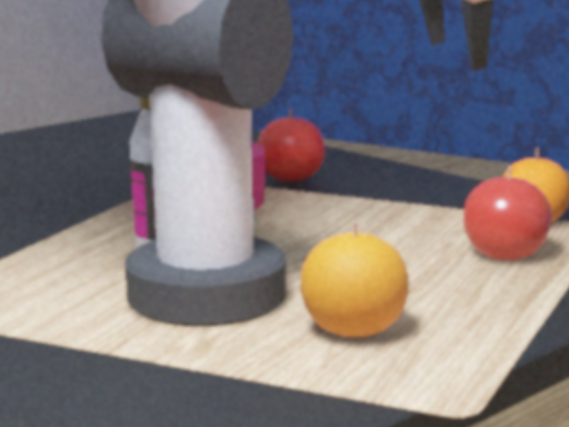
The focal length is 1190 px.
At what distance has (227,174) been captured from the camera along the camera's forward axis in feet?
2.634

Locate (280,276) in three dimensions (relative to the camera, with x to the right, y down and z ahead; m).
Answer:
(-0.003, 0.044, 0.829)

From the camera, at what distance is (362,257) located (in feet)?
2.479

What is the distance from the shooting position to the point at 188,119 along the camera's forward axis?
0.787 m

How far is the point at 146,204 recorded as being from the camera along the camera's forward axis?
3.083 feet

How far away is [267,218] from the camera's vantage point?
1058 mm

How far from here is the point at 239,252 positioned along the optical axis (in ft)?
2.700

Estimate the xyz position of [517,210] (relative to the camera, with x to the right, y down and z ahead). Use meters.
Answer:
(0.177, -0.002, 0.904)

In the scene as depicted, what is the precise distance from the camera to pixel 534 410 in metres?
2.189

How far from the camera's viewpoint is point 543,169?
39.62 inches

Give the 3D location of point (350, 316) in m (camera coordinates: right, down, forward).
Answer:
(0.042, 0.066, 0.755)

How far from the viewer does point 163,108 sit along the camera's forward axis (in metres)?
0.794
